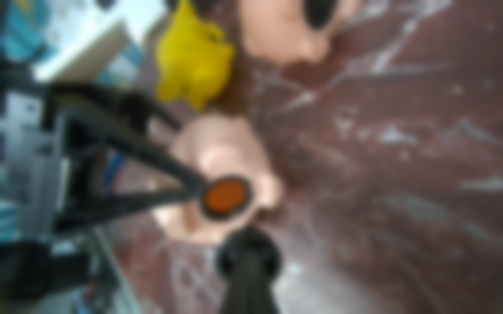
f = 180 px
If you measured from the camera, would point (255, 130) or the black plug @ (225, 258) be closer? The black plug @ (225, 258)
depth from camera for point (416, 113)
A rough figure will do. Approx. 6 in
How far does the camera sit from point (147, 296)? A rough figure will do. Approx. 10 in
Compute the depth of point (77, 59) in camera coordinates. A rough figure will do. Approx. 4 in
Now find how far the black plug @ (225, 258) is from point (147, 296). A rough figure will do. Approx. 10 in
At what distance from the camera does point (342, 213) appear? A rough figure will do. Approx. 6 in
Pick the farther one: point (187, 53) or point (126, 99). Point (187, 53)
